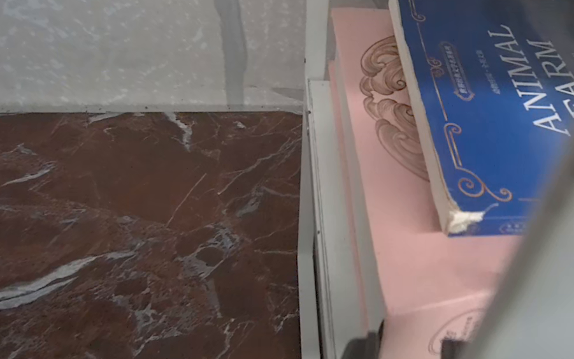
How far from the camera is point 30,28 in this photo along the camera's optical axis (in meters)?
0.48

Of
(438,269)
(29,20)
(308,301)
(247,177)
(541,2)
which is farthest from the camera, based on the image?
(29,20)

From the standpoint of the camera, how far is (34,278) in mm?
386

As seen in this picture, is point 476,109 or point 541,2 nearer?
point 476,109

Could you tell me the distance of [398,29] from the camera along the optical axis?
0.616ft

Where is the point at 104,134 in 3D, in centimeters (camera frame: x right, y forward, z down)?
(-16.8, 48.5, -4.6)

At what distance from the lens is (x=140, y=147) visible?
1.548 ft

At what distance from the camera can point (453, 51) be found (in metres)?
0.17

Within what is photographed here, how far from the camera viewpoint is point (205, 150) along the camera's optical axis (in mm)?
469

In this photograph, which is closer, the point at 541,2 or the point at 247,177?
the point at 541,2

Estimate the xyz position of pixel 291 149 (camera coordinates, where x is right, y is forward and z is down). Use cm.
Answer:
(0.8, 46.6, -3.0)

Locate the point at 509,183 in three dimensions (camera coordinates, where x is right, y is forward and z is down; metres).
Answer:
(0.070, 0.125, 0.003)

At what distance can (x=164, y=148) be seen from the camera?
471 millimetres

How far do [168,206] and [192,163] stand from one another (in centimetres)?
5.0

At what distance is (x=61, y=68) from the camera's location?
1.676 feet

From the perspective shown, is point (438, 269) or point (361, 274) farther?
point (361, 274)

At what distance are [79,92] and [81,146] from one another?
8.4cm

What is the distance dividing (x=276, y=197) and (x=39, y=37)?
0.28 m

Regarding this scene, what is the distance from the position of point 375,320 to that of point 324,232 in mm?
58

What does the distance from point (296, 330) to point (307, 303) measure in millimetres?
18

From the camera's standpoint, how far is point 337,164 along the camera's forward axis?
0.667 feet

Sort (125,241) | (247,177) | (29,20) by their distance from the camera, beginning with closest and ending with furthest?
(125,241)
(247,177)
(29,20)

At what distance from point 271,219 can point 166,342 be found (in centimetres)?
11.3
